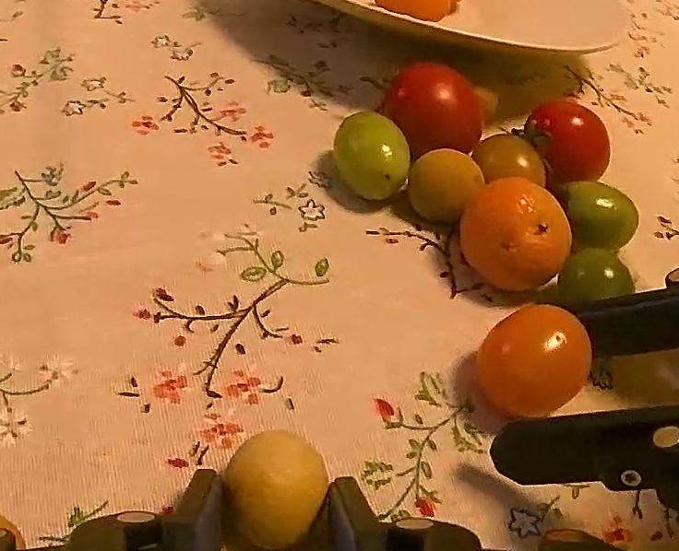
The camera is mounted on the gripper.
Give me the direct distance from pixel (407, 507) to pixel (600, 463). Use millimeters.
roughly 50 mm
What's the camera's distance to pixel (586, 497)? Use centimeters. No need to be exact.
roughly 18 cm
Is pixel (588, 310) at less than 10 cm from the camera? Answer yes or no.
no
